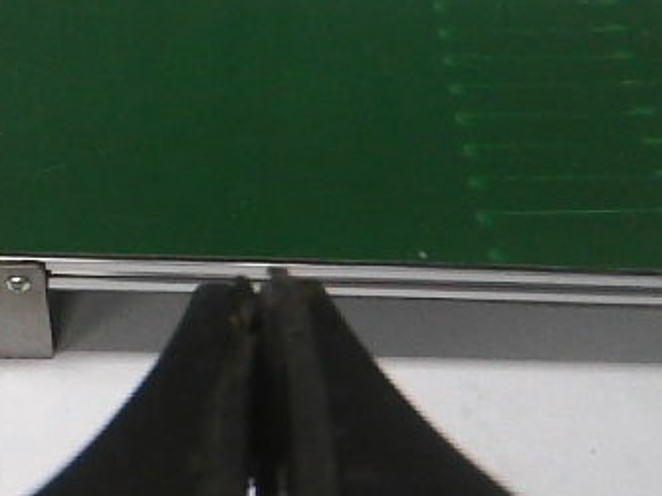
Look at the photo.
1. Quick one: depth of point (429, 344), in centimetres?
40 centimetres
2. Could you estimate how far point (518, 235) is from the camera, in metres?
0.35 metres
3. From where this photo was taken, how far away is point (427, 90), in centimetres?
38 centimetres
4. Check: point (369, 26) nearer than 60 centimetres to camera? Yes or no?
yes
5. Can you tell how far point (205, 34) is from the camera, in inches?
15 inches
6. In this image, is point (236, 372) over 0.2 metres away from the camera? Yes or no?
no
